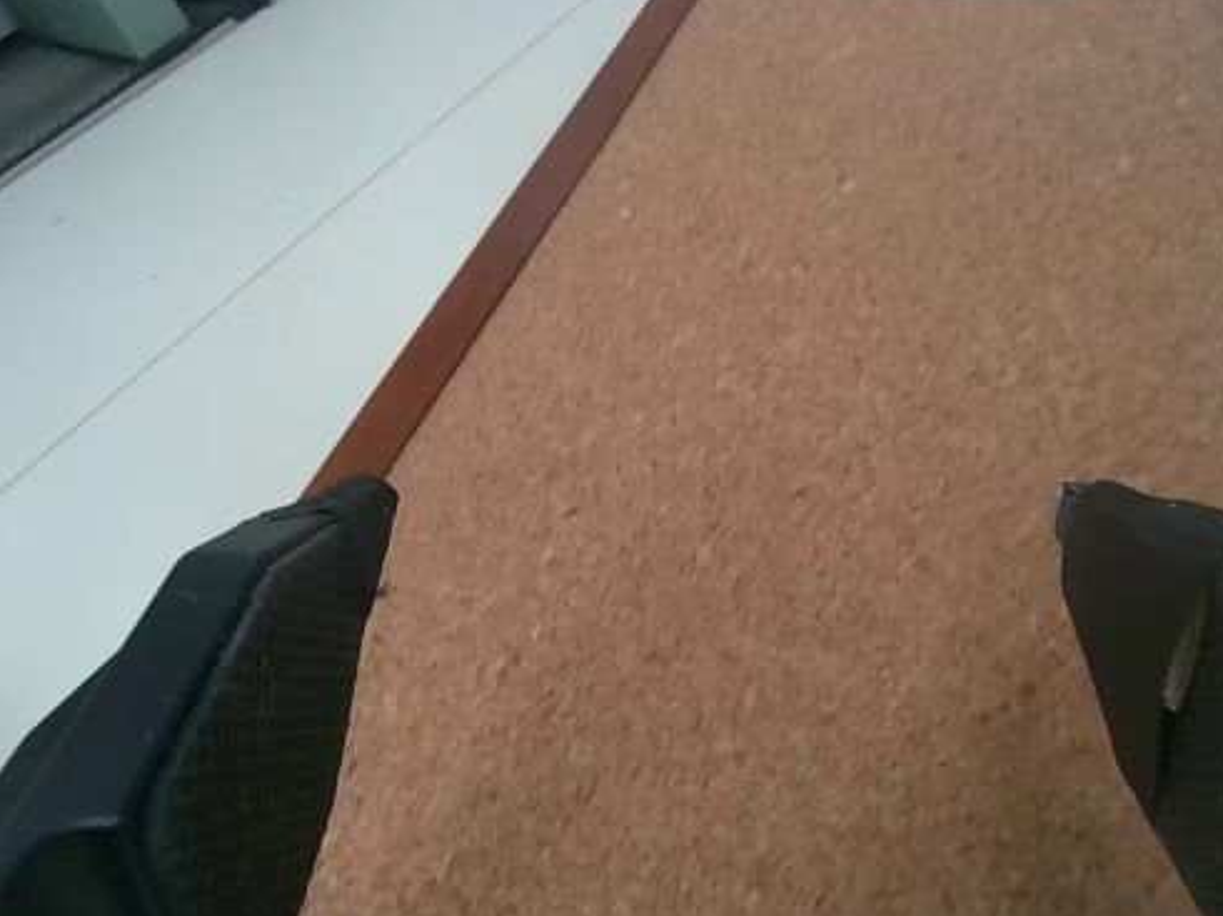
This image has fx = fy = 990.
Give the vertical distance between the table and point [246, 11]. Its height is 0.0 cm.
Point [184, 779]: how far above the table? It's 10.0 cm up.
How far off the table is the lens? It's 14.9 cm up.
